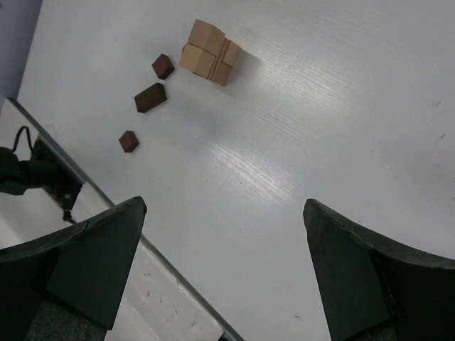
### Sorting the small dark reddish-brown wood block at (129, 140) and the tan block at (206, 37) by pixel x in ascending order, which comes first, the tan block at (206, 37) or the small dark reddish-brown wood block at (129, 140)?
[A] the small dark reddish-brown wood block
[B] the tan block
[A] the small dark reddish-brown wood block

### If a cloth is pulled across the picture starting from the left edge, which gets covered first: the tan block at (206, 37) or the small dark reddish-brown wood block at (129, 140)?
[A] the tan block
[B] the small dark reddish-brown wood block
[B] the small dark reddish-brown wood block

